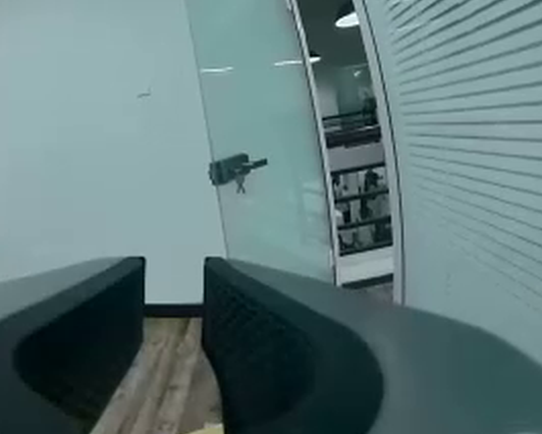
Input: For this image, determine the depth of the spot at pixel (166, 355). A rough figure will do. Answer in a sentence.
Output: The depth at the spot at pixel (166, 355) is 5 ft.
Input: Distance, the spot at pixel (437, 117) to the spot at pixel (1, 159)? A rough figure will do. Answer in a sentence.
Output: Taking depth into account, the spot at pixel (437, 117) and the spot at pixel (1, 159) are 8 ft apart.
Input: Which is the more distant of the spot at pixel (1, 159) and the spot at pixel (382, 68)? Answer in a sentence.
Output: In terms of distance to the camera, between the spot at pixel (1, 159) and the spot at pixel (382, 68) the larger belongs to the spot at pixel (1, 159).
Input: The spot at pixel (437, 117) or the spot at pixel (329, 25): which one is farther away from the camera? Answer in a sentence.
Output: Comparing how far the spot at pixel (437, 117) and the spot at pixel (329, 25) are from the camera, the farther is the spot at pixel (329, 25).
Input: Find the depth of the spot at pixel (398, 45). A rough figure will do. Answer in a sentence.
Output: The distance from the camera to the spot at pixel (398, 45) is 2 ft.
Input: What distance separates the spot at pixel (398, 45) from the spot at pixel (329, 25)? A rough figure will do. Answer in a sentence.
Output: Between the spot at pixel (398, 45) and the spot at pixel (329, 25), the distance is 6 ft.
